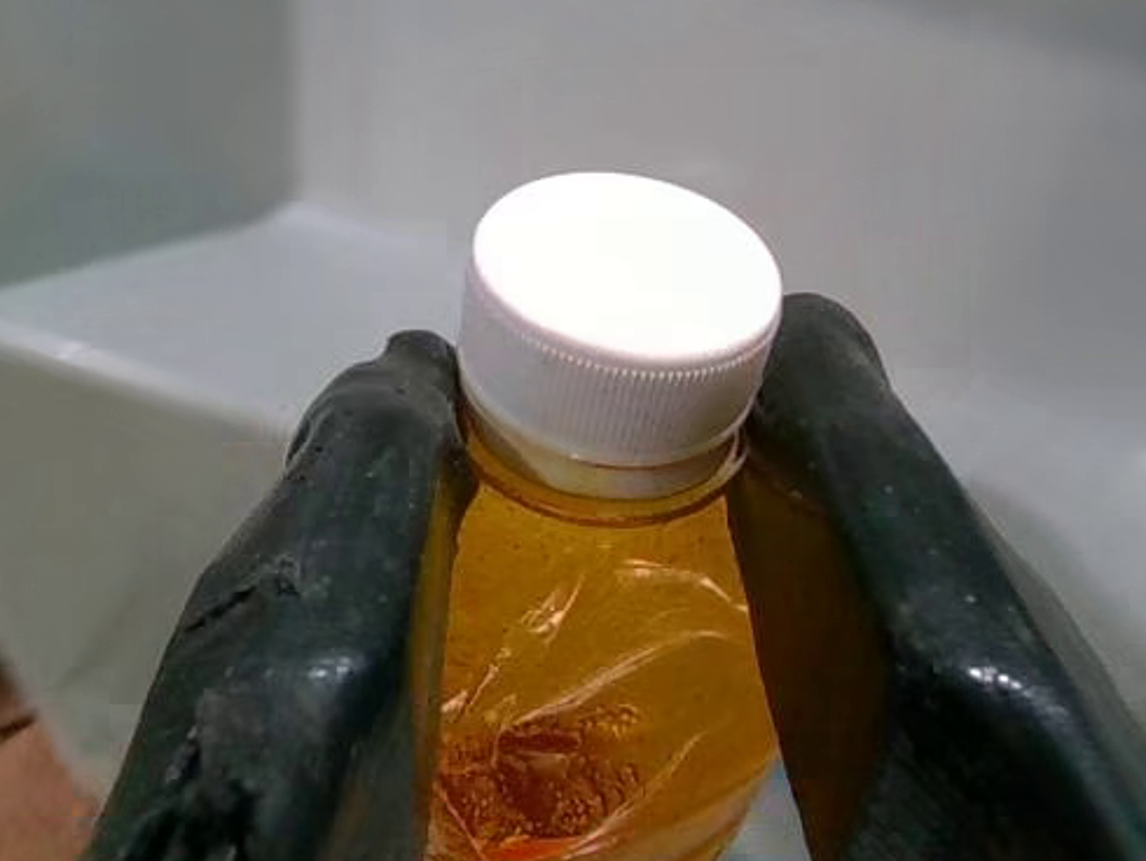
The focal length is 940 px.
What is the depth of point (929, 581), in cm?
6.0
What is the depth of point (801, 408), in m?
0.075
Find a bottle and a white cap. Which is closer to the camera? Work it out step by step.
Bottle: pixel (606, 745), depth ≈ 10.3 cm
White cap: pixel (623, 295), depth ≈ 7.7 cm
Comparison: 7.7 < 10.3
Answer: white cap
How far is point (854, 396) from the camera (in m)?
0.074
